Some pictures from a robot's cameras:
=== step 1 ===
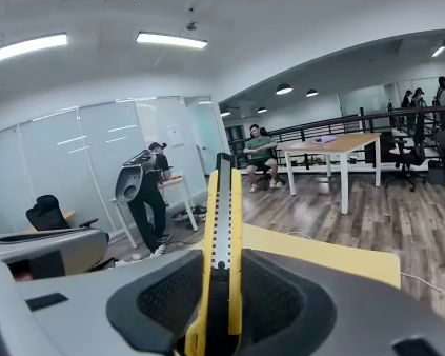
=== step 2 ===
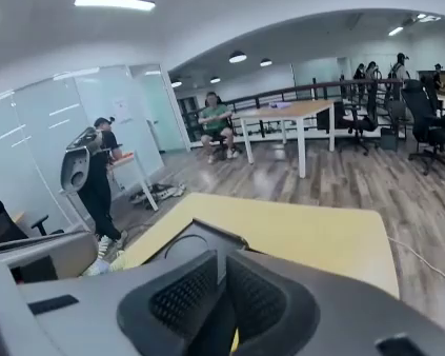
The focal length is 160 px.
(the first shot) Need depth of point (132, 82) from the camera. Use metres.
2.59
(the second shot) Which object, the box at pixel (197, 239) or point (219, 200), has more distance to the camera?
point (219, 200)
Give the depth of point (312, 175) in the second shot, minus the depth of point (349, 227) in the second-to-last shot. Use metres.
0.44
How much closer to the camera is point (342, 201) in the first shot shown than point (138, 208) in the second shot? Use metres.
0.60
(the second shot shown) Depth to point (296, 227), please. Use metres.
0.32
